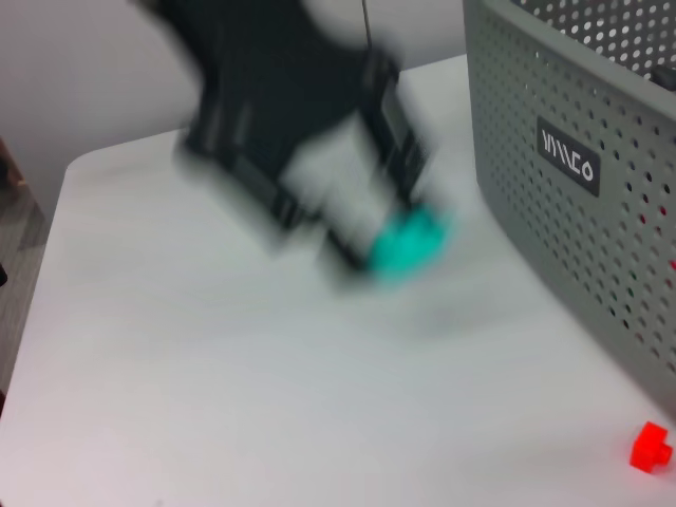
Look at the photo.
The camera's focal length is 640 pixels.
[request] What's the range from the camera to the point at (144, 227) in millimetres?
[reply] 521 mm
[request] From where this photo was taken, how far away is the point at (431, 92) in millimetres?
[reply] 614 mm
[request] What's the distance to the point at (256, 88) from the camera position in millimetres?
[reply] 274 mm
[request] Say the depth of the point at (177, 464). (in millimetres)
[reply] 333 mm
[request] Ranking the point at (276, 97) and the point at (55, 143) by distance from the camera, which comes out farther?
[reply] The point at (55, 143)
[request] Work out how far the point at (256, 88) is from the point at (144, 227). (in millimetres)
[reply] 281 mm
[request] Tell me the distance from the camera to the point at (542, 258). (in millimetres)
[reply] 370 mm
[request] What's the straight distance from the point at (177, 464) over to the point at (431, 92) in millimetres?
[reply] 422 mm
